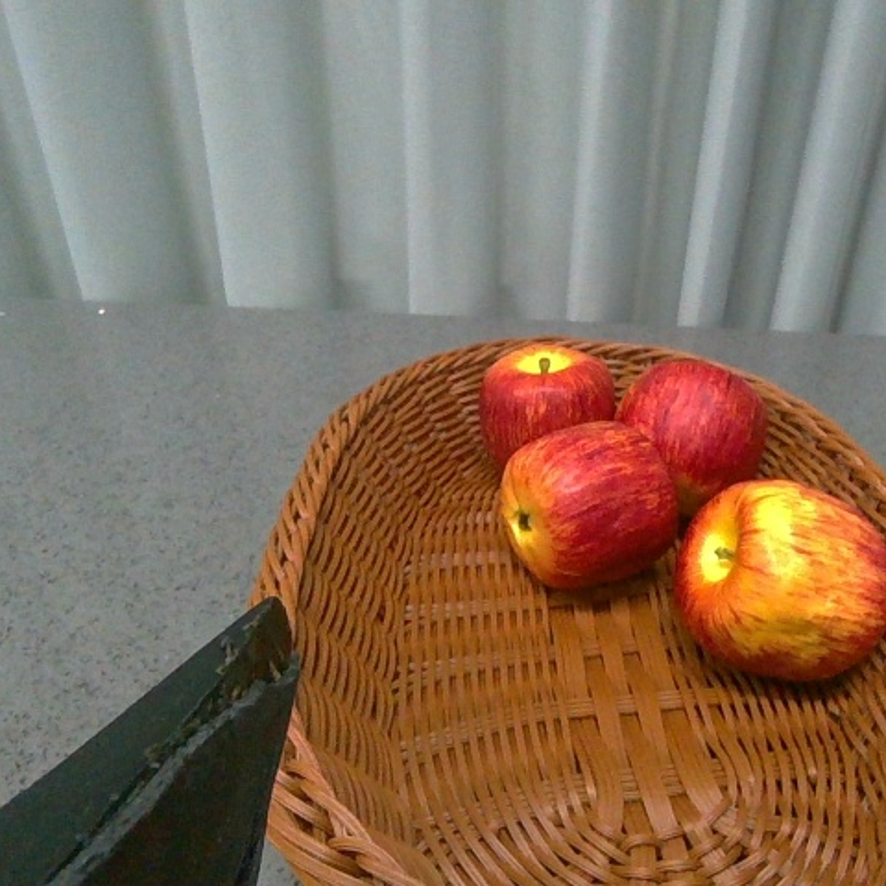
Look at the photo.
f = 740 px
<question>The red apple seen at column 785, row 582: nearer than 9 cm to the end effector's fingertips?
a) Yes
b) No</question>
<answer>b) No</answer>
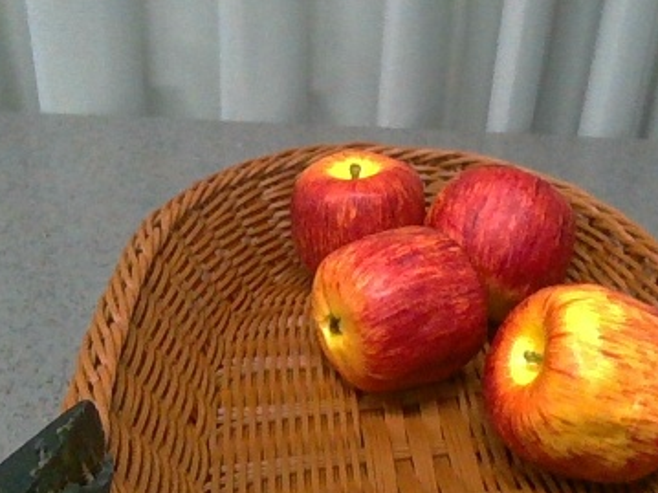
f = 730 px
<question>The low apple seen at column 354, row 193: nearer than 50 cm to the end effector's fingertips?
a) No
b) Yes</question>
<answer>b) Yes</answer>
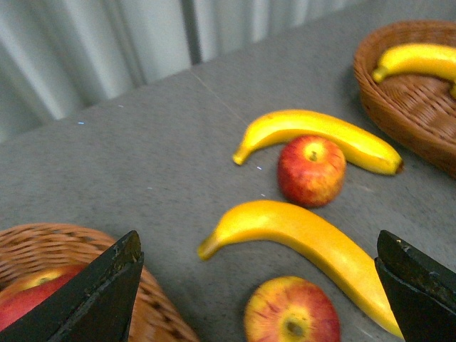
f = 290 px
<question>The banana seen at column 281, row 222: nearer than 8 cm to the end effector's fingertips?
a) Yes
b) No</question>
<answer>b) No</answer>
